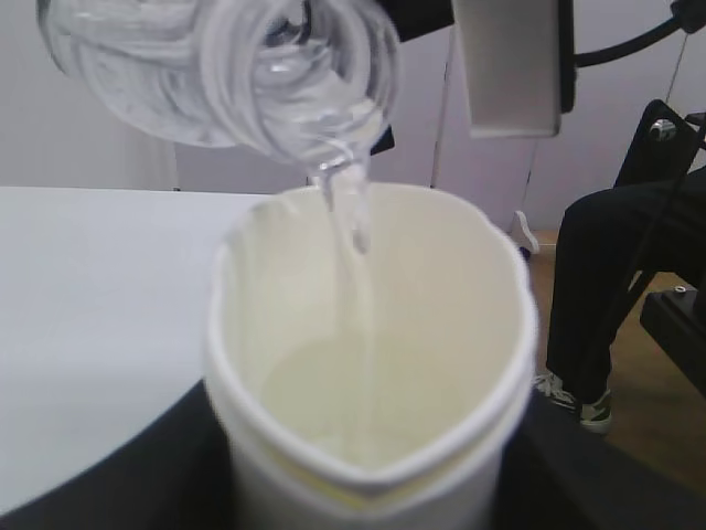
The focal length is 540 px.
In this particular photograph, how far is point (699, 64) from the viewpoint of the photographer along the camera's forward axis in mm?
1801

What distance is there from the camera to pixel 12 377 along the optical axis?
0.949ft

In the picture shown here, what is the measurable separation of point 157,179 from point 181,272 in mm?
1142

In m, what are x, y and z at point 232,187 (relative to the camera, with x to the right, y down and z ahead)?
(-0.377, -0.187, 1.693)

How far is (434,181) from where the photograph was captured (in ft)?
6.076

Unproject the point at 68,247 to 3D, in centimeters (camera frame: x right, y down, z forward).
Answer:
(-21.5, 0.1, 41.4)

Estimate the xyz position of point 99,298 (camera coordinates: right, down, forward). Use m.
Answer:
(-0.165, 0.034, 0.356)

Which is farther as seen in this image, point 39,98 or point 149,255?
point 39,98

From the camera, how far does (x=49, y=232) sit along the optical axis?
1.423ft

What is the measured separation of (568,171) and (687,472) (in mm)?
1110

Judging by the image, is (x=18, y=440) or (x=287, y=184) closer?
(x=18, y=440)

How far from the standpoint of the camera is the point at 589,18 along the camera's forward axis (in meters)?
1.716

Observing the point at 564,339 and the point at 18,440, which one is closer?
the point at 18,440

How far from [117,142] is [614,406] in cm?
129.1

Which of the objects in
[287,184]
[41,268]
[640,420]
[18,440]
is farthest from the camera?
[287,184]

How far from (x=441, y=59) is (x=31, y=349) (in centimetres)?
155.6

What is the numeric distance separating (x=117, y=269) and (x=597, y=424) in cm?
115.2

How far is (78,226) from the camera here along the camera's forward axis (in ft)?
1.462

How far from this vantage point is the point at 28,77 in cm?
82.4

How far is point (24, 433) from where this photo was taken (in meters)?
0.256

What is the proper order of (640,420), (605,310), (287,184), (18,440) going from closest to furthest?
(18,440) < (605,310) < (640,420) < (287,184)

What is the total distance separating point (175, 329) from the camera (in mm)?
331

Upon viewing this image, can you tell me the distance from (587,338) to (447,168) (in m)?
0.884
